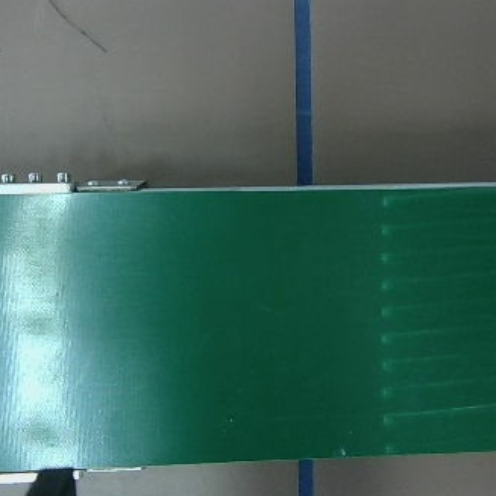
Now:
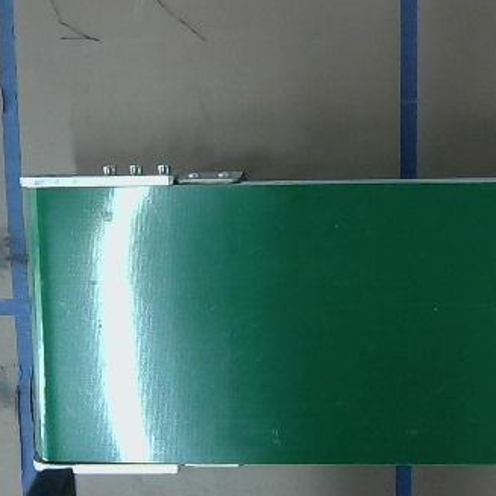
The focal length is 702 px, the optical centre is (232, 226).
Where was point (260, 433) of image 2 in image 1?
[162, 435]
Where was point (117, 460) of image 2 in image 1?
[21, 469]
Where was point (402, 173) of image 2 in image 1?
[299, 181]
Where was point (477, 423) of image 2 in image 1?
[368, 417]
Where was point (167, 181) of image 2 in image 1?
[66, 189]
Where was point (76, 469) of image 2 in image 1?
out of view
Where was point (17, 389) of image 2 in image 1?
out of view
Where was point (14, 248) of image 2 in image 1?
out of view
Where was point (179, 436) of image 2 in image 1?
[81, 442]
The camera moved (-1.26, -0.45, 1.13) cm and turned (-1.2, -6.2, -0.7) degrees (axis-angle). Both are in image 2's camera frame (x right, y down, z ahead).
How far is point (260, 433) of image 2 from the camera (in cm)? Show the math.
Same point in image 1: (162, 435)
Lens distortion: small
With the camera's turn undone = (162, 435) rotated by (1.2, 6.2, 0.7) degrees = (236, 418)
Parallax in x = 236 − 260 = -24 px
Pixels from centre = 236 − 232 = 4 px
Depth = (focal length × move right − pixels from centre × move ahead) / parallax = (702 × (-1.26) − 4 × 1.13) / (-24) = (-884.52 − 4.52) / (-24) = -889.04 / (-24) = 37.0 cm
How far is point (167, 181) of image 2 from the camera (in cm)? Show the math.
Same point in image 1: (66, 189)
Lens distortion: small
With the camera's turn undone = (66, 189) rotated by (1.2, 6.2, 0.7) degrees = (145, 174)
Parallax in x = 145 − 167 = -22 px
Pixels from centre = 145 − 232 = -87 px
Depth = (focal length × move right − pixels from centre × move ahead) / parallax = (702 × (-1.26) − (-87) × 1.13) / (-22) = (-884.52 − (-98.31)) / (-22) = -786.21 / (-22) = 35.7 cm
